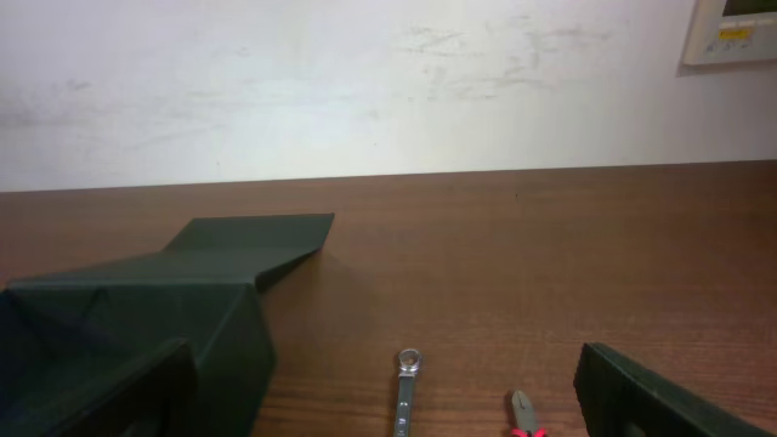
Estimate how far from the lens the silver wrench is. It's 332 millimeters away.
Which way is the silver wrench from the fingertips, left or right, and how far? Probably 19 millimeters right.
